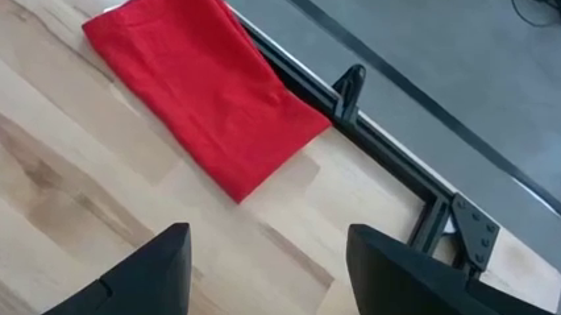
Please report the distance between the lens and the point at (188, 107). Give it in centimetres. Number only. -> 40.3
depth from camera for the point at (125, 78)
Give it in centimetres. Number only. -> 39.1
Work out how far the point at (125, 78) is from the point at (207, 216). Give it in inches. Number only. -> 5.9
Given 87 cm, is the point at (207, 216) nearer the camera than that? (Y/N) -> Y.
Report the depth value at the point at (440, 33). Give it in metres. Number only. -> 2.161
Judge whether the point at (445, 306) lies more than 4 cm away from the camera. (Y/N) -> Y.
